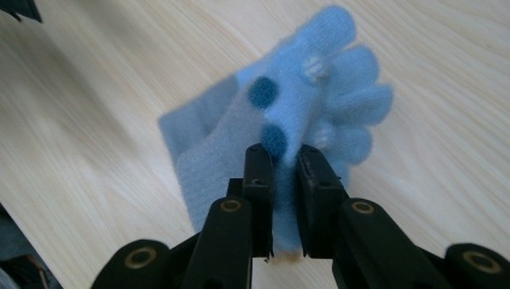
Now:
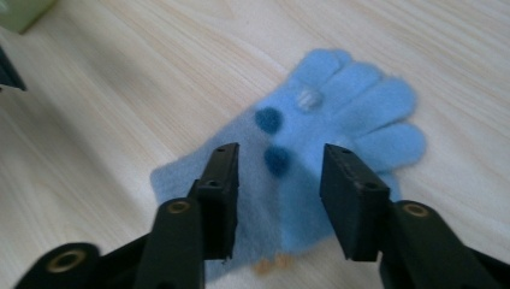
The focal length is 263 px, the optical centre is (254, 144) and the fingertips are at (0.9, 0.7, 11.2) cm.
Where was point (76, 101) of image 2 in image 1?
[77, 47]
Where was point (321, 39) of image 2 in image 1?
[286, 28]
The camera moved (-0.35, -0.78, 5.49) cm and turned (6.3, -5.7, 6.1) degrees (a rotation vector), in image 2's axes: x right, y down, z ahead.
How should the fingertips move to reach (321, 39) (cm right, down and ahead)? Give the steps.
Match in image 1: (286, 28)
Lens distortion: small
With the camera's turn undone = (286, 28) rotated by (-6.3, 5.7, -6.1) degrees = (300, 56)
Disparity in x = 300 - 321 = -21 px
Pixels from centre = 300 - 254 = 46 px
Depth = (focal length * move right - pixels from centre * move ahead) / disparity = (263 * (-0.35) - 46 * 5.49) / (-21) = (-92.05 - 252.54) / (-21) = -344.59 / (-21) = 16.4 cm
Right of the camera = (x - centre x) * depth / focal length = (321 - 254) * 16.4 / 263 = 4.2 cm
Down from the camera = (y - centre y) * depth / focal length = (39 - 144) * 16.4 / 263 = -6.5 cm
From the fingertips = (right, down, depth) - fingertips = (4.2, -6.5, 16.4) - (0.9, 0.7, 11.2) = (3.3, -7.2, 5.2) cm
Between the fingers? no
